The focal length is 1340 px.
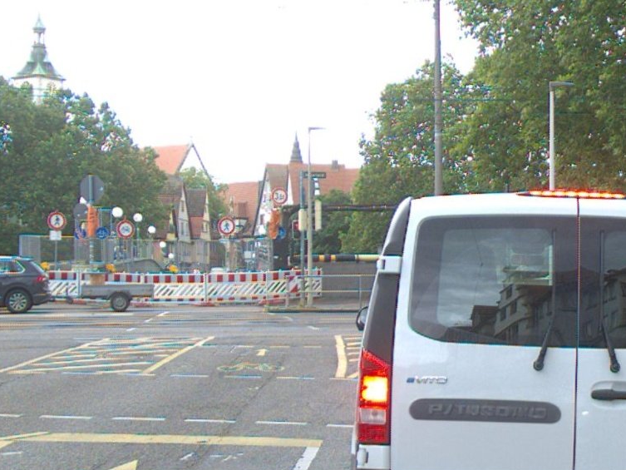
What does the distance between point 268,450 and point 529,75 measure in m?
36.5

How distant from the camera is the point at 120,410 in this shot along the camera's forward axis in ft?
46.8

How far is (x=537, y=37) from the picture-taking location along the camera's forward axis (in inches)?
1838

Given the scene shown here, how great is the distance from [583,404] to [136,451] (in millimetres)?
6760

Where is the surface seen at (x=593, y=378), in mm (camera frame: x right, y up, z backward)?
(1129, -549, -5312)

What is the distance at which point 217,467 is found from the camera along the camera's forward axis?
10.6 metres

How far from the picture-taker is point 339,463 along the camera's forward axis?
10810 millimetres

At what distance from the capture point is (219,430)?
41.8ft

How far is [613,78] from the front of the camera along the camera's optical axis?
4088 cm

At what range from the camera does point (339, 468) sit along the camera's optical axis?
35.3 ft

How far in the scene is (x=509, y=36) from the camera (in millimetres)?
44357

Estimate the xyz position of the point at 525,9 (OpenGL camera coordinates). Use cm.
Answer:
(701, 709, -4405)

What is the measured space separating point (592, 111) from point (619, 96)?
7.00 metres

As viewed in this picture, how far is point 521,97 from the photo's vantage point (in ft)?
159

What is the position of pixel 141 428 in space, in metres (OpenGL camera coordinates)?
(-1.59, -1.74, -12.92)

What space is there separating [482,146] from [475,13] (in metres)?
5.68

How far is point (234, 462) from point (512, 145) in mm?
38174
